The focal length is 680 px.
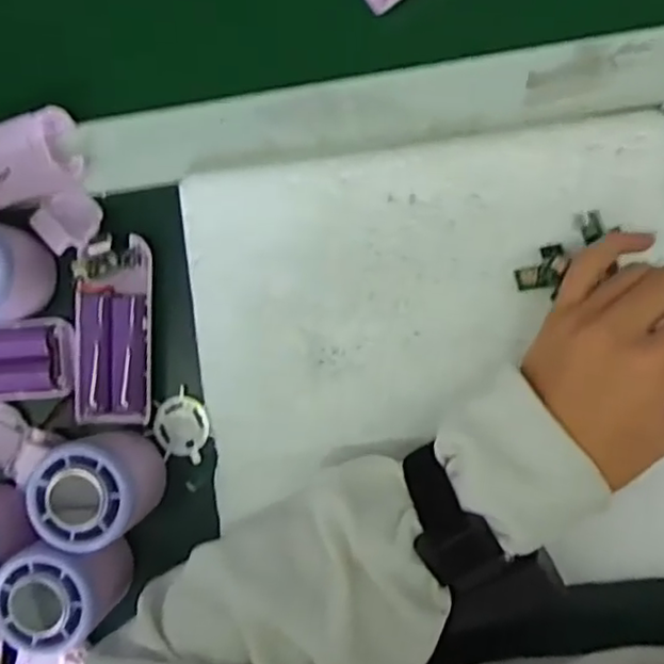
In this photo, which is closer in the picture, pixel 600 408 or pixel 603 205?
pixel 600 408

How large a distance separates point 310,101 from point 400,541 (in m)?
0.253

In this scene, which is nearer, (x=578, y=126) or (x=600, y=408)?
(x=600, y=408)

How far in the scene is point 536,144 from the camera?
368 mm

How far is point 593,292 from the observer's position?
0.316 metres

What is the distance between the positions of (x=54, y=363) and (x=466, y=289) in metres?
0.234

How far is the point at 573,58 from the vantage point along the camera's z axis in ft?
1.221

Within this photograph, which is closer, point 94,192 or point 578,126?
point 578,126

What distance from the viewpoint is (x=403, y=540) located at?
0.312 meters

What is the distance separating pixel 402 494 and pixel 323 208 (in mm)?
160

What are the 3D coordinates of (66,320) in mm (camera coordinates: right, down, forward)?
(-151, -7, 400)

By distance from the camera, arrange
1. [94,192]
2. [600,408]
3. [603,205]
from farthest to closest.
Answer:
[94,192] → [603,205] → [600,408]

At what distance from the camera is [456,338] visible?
37.3 centimetres

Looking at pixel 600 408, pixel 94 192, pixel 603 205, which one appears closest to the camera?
pixel 600 408

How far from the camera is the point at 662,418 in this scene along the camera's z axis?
0.977 feet

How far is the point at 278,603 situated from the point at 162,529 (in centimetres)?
11.0

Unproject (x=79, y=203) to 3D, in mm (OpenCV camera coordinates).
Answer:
(-145, -74, 404)

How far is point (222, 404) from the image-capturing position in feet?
1.293

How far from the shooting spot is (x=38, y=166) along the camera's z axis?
1.356ft

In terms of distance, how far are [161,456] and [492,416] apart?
0.638 feet

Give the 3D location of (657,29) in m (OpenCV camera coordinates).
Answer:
(0.181, -0.168, 0.369)

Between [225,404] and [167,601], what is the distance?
106 mm
